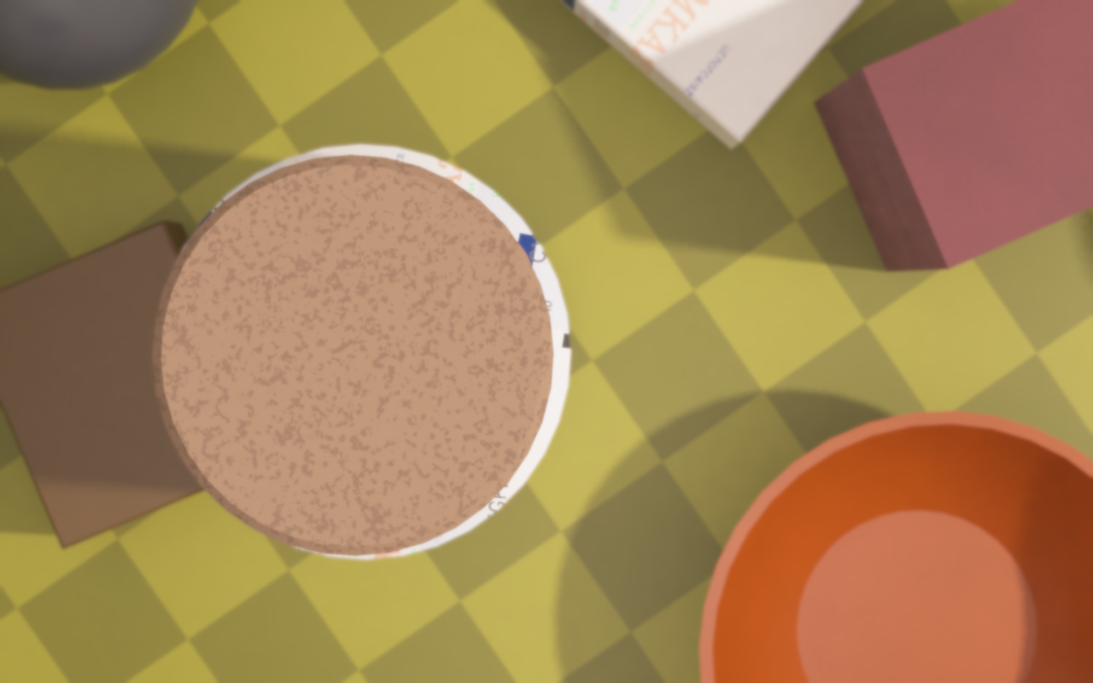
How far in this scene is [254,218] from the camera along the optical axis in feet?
1.108

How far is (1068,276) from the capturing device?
46.9 cm

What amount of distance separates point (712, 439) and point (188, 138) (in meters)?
0.150

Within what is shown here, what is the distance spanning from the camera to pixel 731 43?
442mm

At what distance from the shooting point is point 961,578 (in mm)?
467

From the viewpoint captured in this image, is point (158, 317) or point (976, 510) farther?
point (976, 510)

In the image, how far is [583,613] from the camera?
18.54 inches

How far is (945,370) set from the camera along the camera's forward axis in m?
0.469

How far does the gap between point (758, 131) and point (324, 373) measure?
16.9 centimetres

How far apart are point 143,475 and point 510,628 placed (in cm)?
9.9

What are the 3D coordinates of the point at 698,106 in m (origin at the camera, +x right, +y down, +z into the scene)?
(0.036, -0.055, 0.444)

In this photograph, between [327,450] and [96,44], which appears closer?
[327,450]

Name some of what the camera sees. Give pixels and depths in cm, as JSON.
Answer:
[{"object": "jar", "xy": [361, 352], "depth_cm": 33.8}, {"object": "block", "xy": [970, 134], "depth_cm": 39.6}]

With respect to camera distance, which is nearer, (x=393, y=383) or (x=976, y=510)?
(x=393, y=383)

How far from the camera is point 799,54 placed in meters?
0.442

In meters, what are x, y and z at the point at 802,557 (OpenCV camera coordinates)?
(0.063, 0.053, 0.463)

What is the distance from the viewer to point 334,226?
1.108 ft

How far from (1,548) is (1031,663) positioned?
0.258 metres
